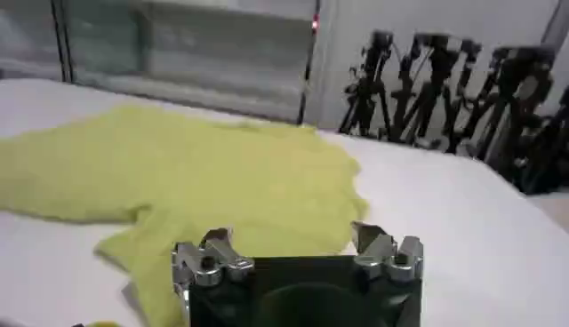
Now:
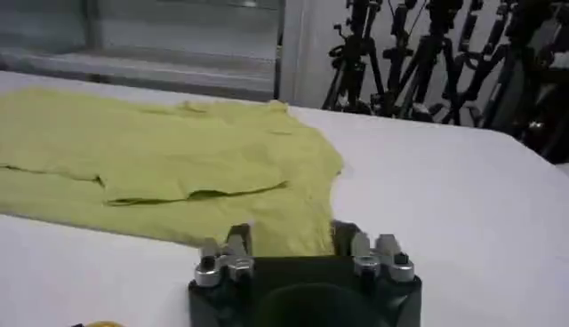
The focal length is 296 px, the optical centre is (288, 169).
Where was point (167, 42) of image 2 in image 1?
[205, 71]
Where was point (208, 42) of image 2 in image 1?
[241, 74]
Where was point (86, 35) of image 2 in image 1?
[138, 61]
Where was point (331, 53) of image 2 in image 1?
[347, 90]
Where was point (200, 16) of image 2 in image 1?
[236, 52]
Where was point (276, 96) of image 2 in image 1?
[300, 122]
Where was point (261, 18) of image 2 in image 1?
[289, 57]
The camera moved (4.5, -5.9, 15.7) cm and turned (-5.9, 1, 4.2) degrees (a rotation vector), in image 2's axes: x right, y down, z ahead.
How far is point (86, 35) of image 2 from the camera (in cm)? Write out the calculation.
Same point in image 1: (138, 61)
Lens distortion: small
Without the rotation = (138, 61) rotated by (5.9, -1, -4.2) degrees = (116, 36)
Disparity in x = 116 − 86 = 30 px
Pixels from centre = 116 − 288 = -172 px
Depth = (focal length × move right − pixels from centre × move ahead) / disparity = (296 × 4.5 − (-172) × 15.7) / 30 = (1332 − (-2700.4)) / 30 = 4032.4 / 30 = 134.4 cm
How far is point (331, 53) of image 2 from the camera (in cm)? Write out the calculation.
Same point in image 1: (347, 90)
Lens distortion: small
Without the rotation = (347, 90) rotated by (5.9, -1, -4.2) degrees = (336, 53)
Disparity in x = 336 − 331 = 5 px, too small to triangulate
Depth ≈ 120.1 cm
